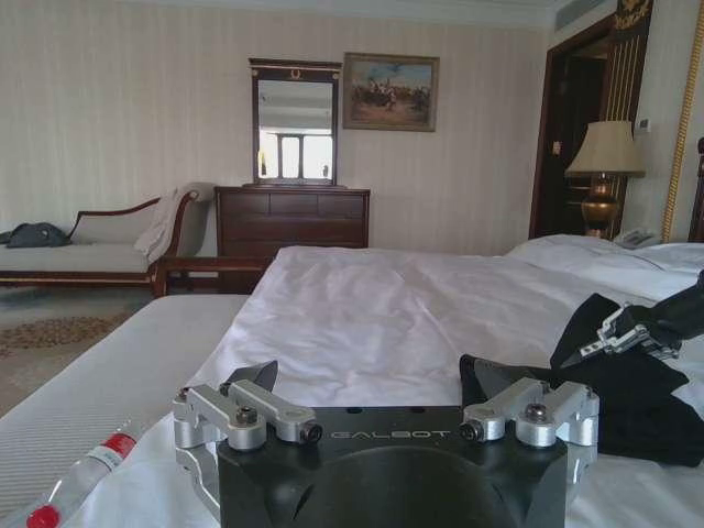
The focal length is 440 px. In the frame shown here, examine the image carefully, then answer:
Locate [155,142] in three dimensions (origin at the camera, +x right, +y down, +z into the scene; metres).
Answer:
(-1.631, -1.044, 3.541)

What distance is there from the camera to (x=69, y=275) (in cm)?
293.8

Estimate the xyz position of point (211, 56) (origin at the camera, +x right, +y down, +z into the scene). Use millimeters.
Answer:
(-1147, -1713, 3467)

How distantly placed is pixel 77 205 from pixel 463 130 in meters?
3.323

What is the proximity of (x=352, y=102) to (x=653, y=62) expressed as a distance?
2096 mm

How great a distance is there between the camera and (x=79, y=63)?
3.379 m

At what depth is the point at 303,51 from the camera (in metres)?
3.529

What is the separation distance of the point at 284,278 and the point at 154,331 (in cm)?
43.0

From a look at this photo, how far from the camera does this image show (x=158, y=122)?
3.516 m

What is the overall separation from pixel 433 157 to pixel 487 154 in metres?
0.490

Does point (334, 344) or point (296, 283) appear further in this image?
point (296, 283)

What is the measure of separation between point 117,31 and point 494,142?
10.547 feet

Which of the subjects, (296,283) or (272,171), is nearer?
(296,283)

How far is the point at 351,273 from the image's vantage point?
1353mm

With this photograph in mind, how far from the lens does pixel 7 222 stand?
3529mm

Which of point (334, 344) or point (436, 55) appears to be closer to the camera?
point (334, 344)

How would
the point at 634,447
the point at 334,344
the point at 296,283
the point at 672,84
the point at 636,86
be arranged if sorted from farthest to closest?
the point at 636,86
the point at 672,84
the point at 296,283
the point at 334,344
the point at 634,447

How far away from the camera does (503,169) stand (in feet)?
12.719

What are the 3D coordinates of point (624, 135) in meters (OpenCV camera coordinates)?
(1.550, -0.769, 2.475)

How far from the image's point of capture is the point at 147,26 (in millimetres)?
3380

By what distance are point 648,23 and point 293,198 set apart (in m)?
2.518

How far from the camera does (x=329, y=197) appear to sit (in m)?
3.306

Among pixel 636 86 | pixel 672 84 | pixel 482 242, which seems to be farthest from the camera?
pixel 482 242
